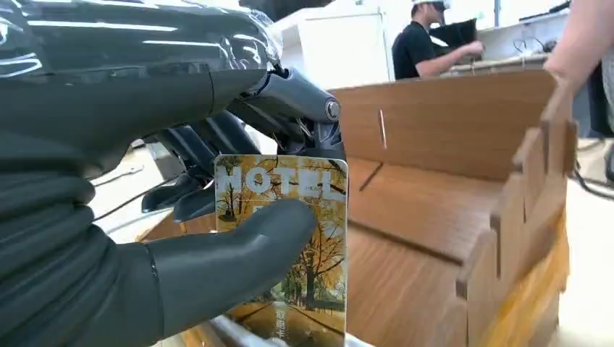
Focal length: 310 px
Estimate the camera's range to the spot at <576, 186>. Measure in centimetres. Approximately 29.8 cm.
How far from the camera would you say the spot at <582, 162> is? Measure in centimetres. Approximately 33.6 cm.
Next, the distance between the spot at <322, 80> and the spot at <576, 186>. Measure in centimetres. Approximately 36.3 cm.
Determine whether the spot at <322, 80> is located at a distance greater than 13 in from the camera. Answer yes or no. Yes.
